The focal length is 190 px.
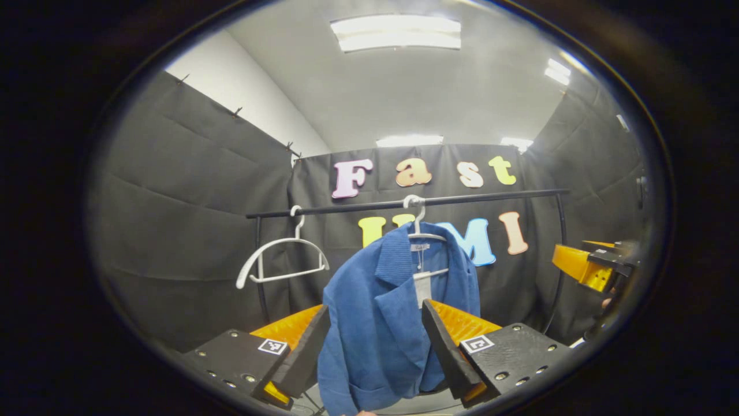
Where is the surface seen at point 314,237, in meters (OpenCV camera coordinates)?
(-0.337, 0.193, 1.081)

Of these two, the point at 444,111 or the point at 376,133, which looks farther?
the point at 376,133

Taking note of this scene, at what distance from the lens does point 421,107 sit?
2.129m

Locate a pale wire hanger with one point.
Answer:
(417, 234)

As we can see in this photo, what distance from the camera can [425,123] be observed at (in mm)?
2441

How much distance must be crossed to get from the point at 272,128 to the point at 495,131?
10.515 ft

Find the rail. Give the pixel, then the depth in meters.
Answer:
(403, 204), 0.399 meters

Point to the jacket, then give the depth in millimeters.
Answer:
(381, 311), 256 millimeters

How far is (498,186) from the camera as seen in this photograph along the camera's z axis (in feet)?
3.645

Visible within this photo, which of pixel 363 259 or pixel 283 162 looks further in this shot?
pixel 283 162

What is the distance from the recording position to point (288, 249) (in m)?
1.103

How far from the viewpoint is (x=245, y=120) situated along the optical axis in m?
0.966

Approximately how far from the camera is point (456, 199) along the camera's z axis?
1.238ft

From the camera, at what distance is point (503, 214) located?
0.996 meters

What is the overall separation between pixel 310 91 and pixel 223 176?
1.938 m

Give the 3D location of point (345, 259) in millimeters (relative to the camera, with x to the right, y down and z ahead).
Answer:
(-140, 331, 1029)

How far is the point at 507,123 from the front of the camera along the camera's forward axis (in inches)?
79.24

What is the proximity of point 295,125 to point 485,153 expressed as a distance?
2.276 m

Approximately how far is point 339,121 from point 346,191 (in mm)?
1919
